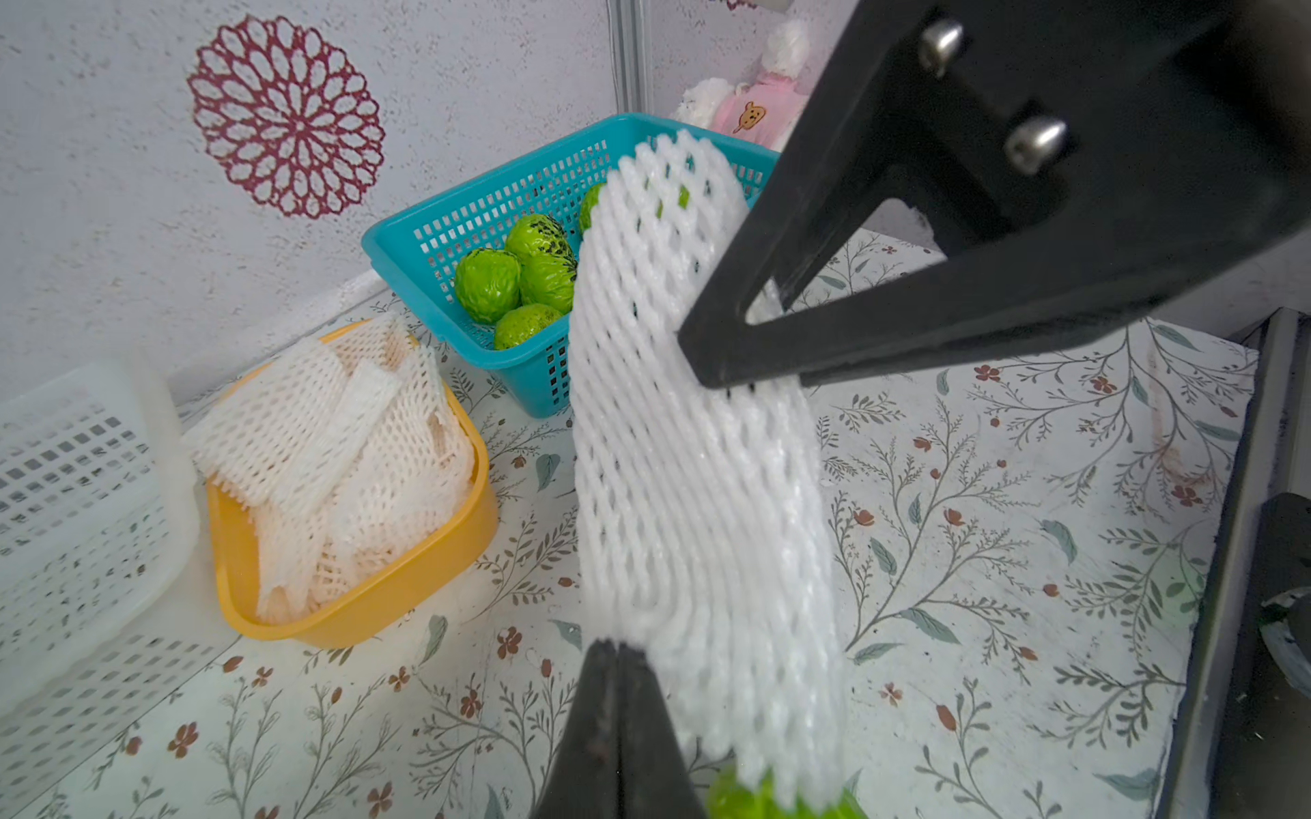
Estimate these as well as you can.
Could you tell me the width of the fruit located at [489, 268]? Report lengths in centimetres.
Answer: around 6.2 centimetres
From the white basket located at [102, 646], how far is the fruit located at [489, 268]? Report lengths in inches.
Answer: around 13.6 inches
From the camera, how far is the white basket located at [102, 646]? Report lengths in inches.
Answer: around 8.6 inches
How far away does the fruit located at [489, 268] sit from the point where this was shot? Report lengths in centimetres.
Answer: around 44.4 centimetres
